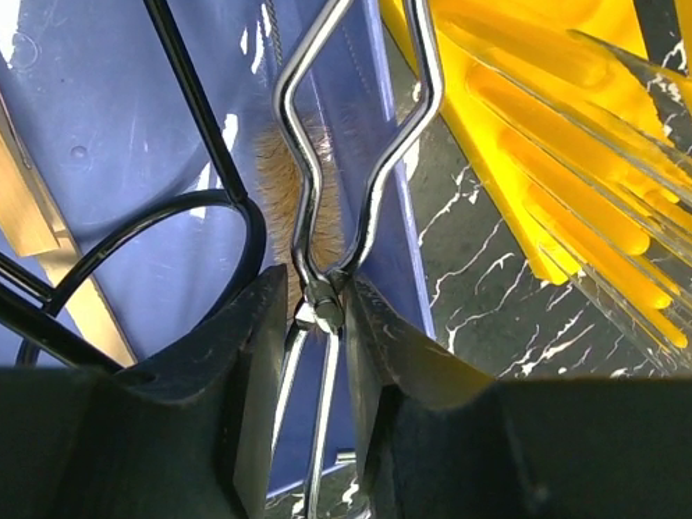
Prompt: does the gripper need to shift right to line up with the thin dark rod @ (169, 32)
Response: no

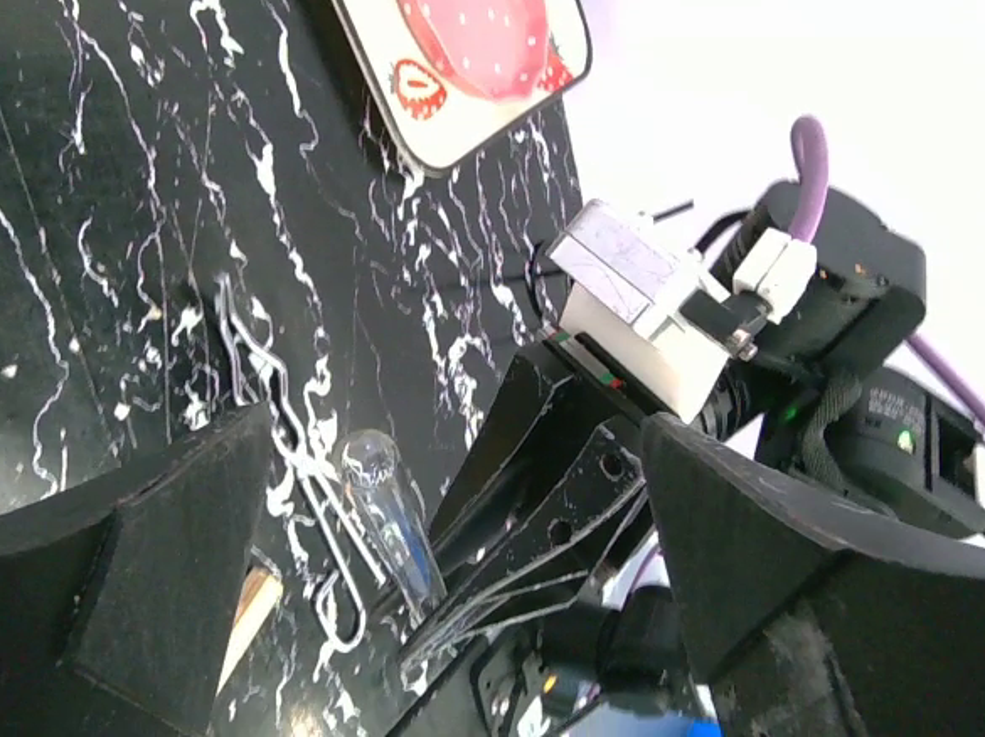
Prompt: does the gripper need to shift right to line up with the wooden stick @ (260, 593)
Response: no

